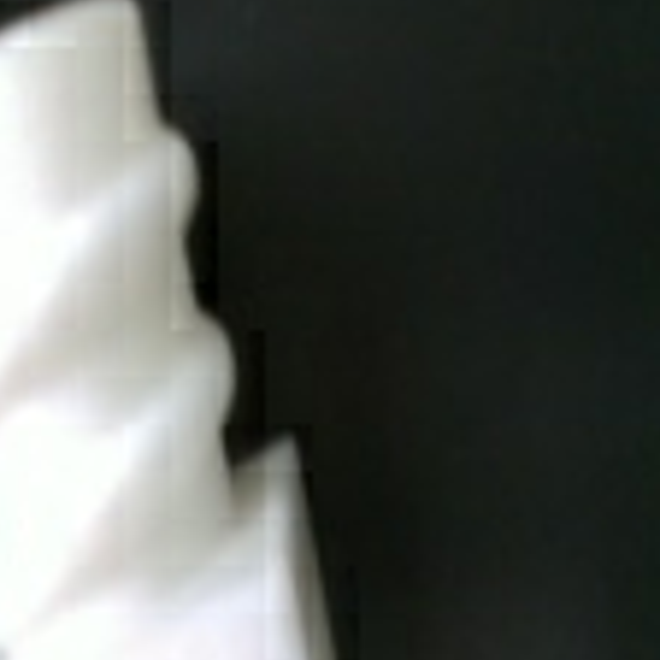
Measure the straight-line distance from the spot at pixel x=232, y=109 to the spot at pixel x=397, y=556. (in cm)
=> 3.4
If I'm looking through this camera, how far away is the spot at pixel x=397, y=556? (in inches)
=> 4.1
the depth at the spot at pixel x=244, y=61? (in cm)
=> 10.2
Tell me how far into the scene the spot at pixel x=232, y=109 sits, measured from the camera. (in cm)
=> 10.2
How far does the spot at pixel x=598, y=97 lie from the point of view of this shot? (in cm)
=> 10.2
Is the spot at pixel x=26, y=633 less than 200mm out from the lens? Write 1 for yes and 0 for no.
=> 1
